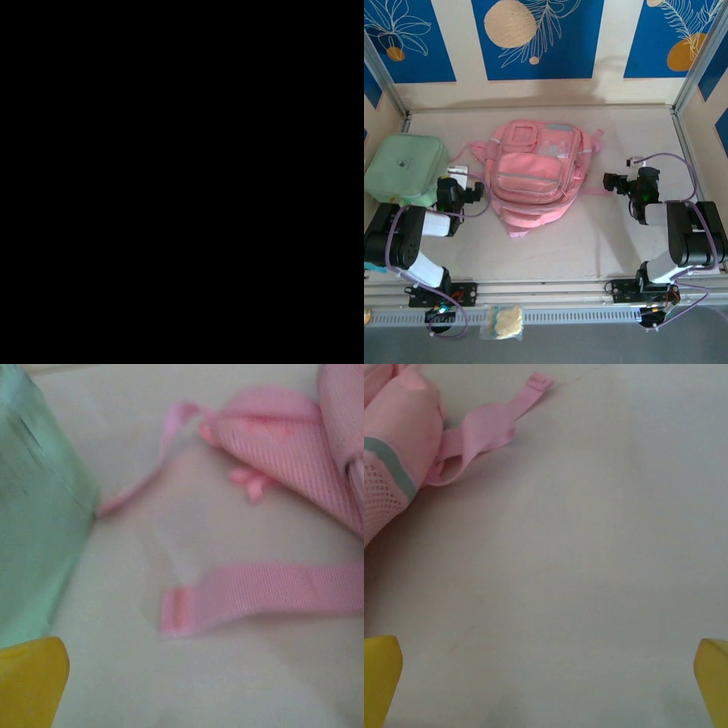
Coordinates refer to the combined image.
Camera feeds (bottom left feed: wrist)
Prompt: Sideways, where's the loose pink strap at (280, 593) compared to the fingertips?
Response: right by 2.8 cm

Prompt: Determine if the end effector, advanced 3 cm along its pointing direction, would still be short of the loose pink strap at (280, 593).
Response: yep

